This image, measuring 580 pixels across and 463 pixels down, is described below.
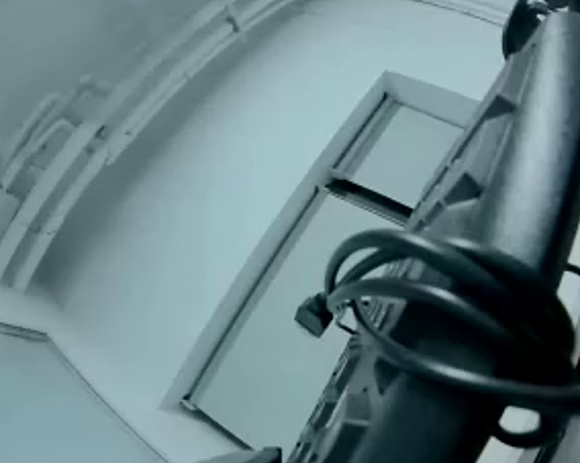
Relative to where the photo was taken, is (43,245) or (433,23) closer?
(43,245)

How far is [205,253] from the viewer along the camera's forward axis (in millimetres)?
1454

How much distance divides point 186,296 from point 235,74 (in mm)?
1574

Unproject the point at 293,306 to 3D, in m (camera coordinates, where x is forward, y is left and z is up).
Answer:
(1.385, -0.011, -0.345)

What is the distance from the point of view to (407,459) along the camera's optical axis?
5.2 cm

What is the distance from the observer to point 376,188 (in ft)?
5.488

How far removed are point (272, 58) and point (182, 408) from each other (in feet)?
7.379

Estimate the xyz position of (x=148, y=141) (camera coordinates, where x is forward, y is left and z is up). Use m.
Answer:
(1.976, 0.920, 0.606)

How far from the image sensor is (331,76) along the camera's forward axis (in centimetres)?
190.0

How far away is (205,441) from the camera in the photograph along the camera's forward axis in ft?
3.552

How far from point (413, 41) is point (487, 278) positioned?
2.484 m

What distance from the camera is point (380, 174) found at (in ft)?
5.623

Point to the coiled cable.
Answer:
[480, 343]

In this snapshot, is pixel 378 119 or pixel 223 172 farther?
pixel 378 119

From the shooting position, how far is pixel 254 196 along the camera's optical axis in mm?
1549

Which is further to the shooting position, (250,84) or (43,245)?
(250,84)

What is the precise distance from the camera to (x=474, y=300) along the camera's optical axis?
0.195 ft

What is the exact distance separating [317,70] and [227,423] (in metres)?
2.091
